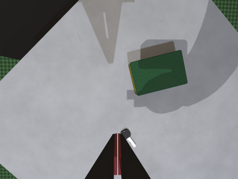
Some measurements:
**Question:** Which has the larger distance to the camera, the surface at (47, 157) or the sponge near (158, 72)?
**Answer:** surface at (47, 157)

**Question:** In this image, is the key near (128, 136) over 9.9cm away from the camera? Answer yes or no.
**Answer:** Yes

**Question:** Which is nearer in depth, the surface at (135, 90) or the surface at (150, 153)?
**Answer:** surface at (135, 90)

